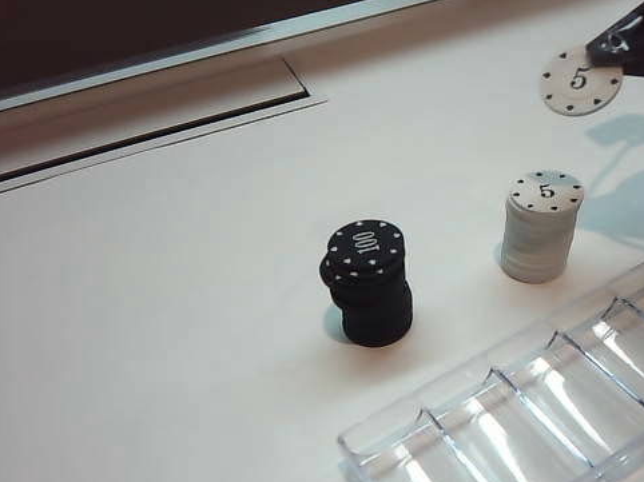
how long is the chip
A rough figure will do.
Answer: 4 centimeters
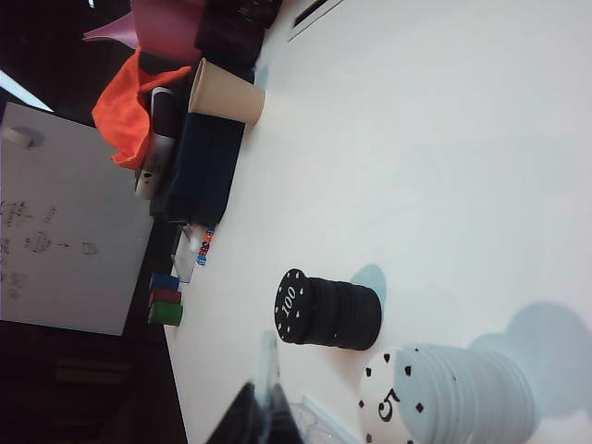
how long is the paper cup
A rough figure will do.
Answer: 10 centimeters
